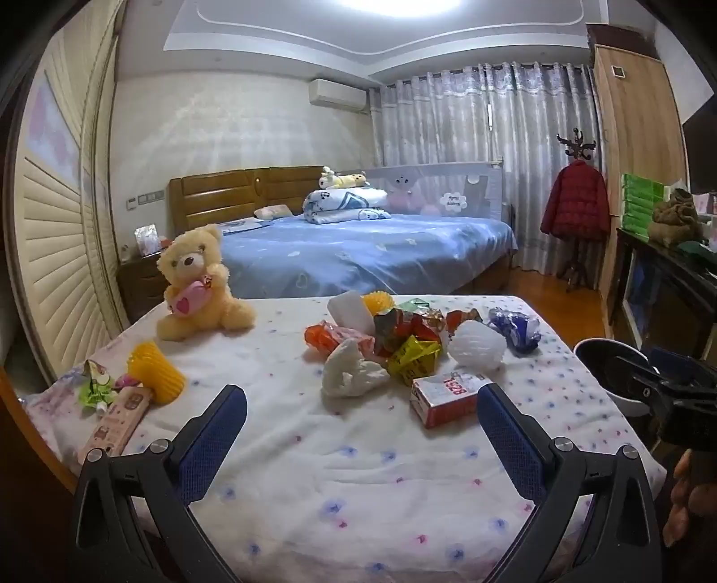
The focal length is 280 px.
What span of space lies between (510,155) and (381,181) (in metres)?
1.334

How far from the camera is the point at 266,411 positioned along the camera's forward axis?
11.37 inches

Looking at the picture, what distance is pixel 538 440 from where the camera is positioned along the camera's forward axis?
2.58 inches

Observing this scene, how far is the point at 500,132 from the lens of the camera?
2.084 m

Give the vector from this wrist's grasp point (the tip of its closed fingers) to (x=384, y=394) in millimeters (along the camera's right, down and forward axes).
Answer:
(25, 67, 182)

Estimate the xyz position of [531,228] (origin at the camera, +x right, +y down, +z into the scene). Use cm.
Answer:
(162.8, -76.5, 223.5)

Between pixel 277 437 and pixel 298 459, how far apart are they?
1.48 inches

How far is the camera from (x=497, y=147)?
2181mm

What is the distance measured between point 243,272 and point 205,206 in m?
1.704

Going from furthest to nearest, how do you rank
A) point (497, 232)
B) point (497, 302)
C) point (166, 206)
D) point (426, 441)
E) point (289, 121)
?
point (289, 121), point (166, 206), point (497, 232), point (497, 302), point (426, 441)

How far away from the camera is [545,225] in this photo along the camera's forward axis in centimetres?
192.8

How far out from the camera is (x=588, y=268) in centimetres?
190.0

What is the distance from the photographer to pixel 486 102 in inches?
79.64

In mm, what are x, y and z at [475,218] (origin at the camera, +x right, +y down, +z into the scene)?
(827, -656, 1848)

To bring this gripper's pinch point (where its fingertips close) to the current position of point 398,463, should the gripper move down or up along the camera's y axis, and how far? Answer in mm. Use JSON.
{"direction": "down", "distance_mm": 106}

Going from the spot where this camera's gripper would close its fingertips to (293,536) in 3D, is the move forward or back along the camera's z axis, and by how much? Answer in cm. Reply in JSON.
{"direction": "forward", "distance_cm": 2.3}

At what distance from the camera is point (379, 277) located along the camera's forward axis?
0.762 metres

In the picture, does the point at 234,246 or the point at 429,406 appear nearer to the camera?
the point at 429,406

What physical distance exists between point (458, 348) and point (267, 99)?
10.180 feet

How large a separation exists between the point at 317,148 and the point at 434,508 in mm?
3344

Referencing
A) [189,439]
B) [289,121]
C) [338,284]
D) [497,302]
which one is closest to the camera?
[189,439]

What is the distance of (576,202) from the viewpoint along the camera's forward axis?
1629 millimetres

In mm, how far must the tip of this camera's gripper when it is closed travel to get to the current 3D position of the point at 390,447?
150

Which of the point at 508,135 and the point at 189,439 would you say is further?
the point at 508,135

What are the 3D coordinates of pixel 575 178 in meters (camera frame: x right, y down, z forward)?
(1.733, -1.054, 1.575)

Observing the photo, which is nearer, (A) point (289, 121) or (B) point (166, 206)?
(B) point (166, 206)

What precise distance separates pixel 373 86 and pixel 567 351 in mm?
3729
